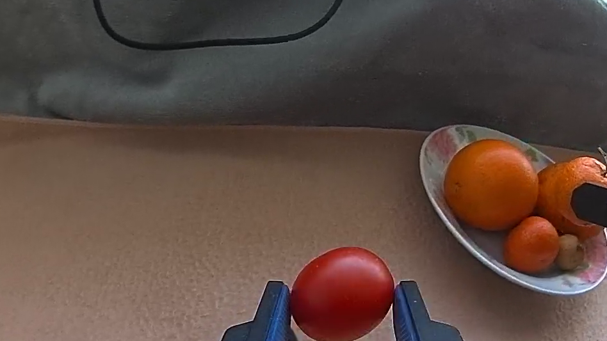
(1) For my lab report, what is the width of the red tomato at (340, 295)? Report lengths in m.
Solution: ~0.032 meters
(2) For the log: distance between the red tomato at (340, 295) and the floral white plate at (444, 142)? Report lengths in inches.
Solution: ~9.1 inches
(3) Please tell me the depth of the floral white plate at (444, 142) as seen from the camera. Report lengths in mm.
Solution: ~314 millimeters
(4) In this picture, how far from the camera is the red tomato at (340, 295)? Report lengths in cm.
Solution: ~11.0 centimeters
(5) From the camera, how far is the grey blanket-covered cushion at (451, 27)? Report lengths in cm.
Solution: ~25.3 centimeters
